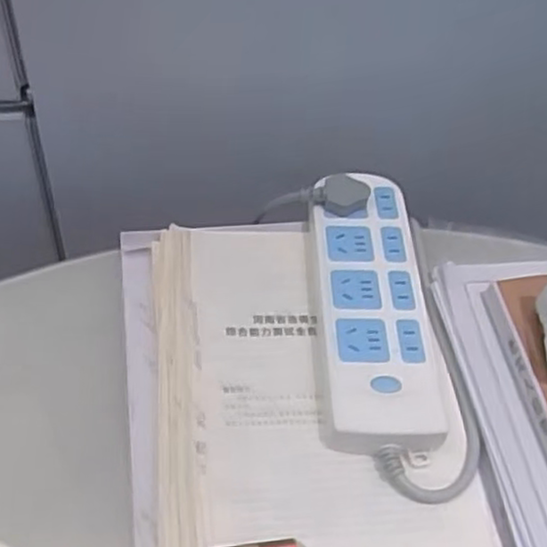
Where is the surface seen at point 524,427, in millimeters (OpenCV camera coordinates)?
(159, 97, 462)

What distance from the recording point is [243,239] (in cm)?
56.5

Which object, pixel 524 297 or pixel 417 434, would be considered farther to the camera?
pixel 524 297

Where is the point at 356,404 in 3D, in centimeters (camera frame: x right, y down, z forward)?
(5.2, 8.2, 45.3)

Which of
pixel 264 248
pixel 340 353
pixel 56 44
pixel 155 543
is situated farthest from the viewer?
pixel 56 44

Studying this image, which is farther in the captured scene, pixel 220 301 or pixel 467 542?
pixel 220 301

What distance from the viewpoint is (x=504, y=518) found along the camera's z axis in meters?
0.443

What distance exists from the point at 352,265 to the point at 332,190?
6.6 cm

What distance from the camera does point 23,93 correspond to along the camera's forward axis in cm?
54.6

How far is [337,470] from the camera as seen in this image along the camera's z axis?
456 mm

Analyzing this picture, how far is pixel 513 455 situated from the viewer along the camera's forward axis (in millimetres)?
457

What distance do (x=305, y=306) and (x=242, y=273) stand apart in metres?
0.054

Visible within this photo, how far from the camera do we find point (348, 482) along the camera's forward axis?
452 millimetres

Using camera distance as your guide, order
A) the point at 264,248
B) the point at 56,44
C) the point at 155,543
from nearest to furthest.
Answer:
the point at 155,543 < the point at 264,248 < the point at 56,44

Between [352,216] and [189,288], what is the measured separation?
13.6 centimetres

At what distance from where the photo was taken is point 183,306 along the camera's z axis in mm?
519

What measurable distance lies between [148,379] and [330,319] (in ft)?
0.438

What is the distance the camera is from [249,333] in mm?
512

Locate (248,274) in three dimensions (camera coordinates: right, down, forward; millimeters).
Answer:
(-19, 1, 541)

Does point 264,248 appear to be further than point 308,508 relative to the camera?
Yes

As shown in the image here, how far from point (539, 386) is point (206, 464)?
0.715ft

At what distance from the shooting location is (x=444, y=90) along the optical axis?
795mm

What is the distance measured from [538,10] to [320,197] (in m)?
0.341
